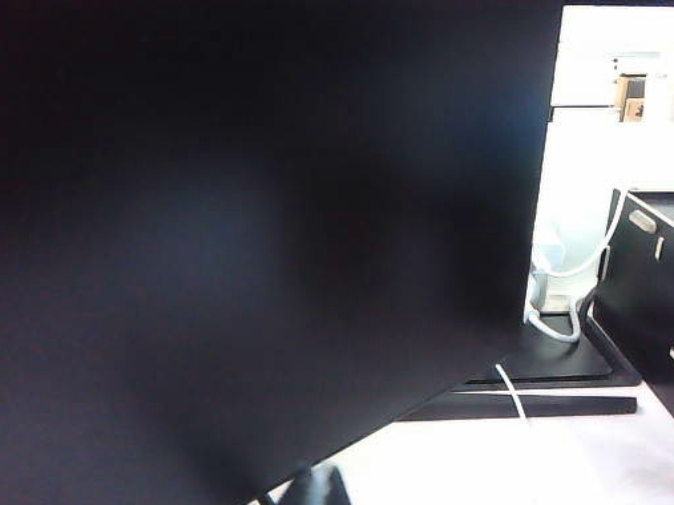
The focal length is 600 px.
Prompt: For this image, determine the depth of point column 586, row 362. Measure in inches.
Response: ~18.1 inches

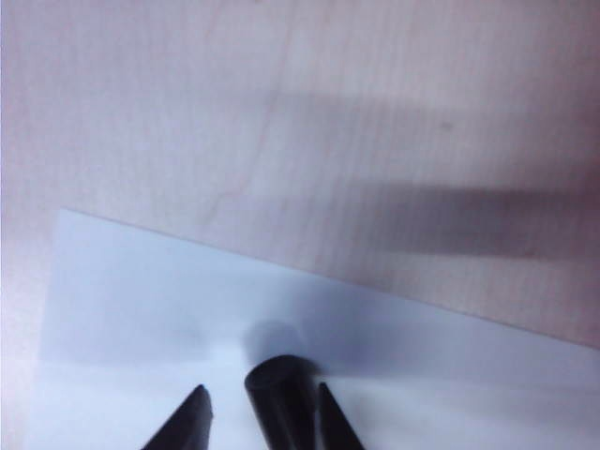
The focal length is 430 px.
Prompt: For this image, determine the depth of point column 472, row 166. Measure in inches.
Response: ~4.1 inches

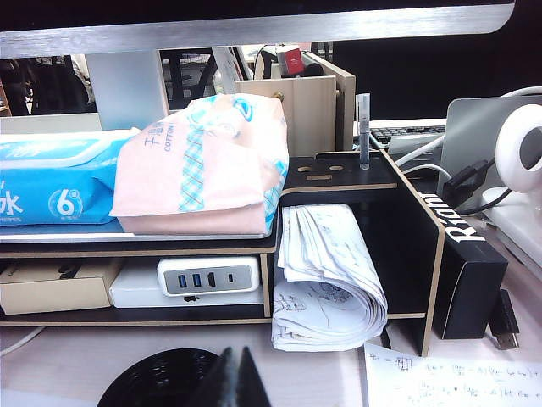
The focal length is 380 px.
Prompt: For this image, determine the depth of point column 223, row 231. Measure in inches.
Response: ~11.0 inches

